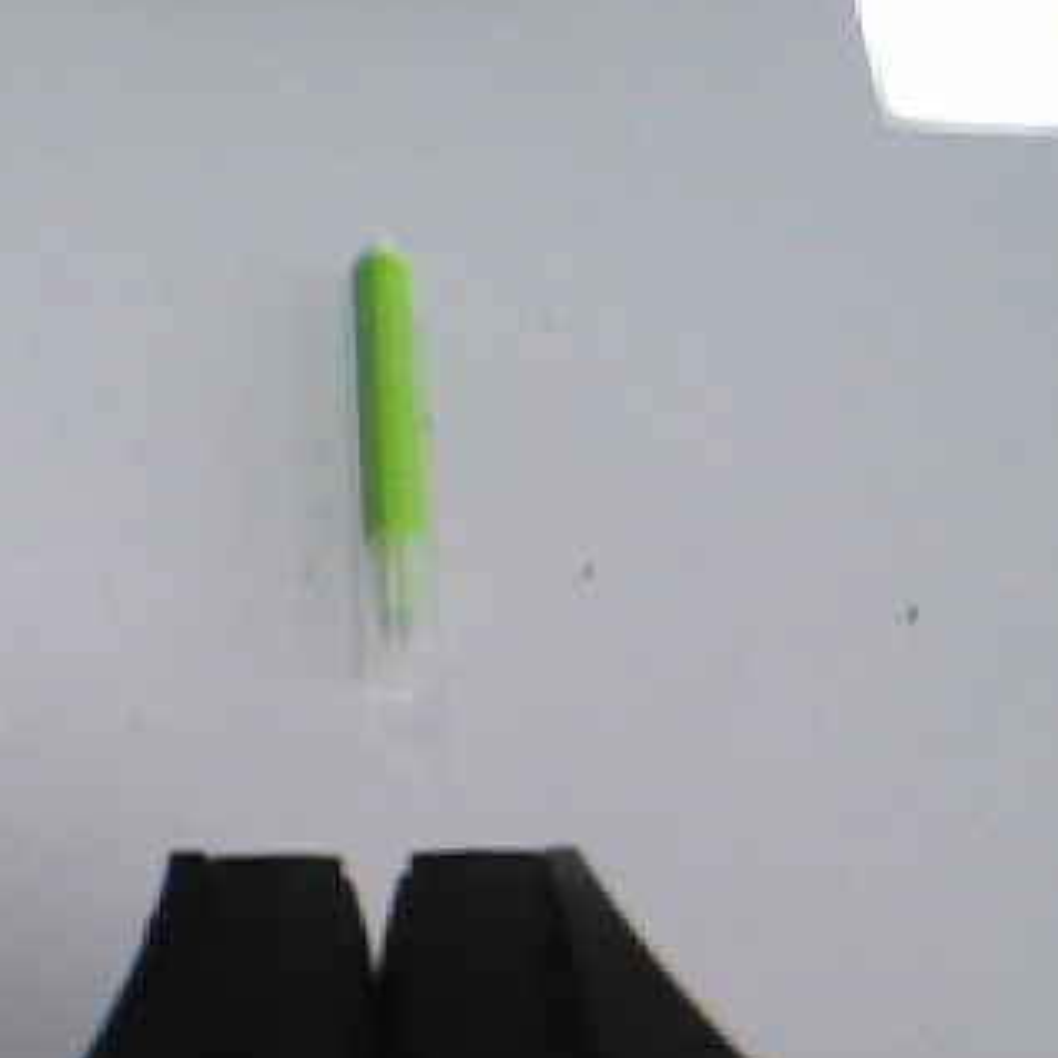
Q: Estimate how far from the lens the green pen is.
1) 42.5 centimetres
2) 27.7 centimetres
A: 1
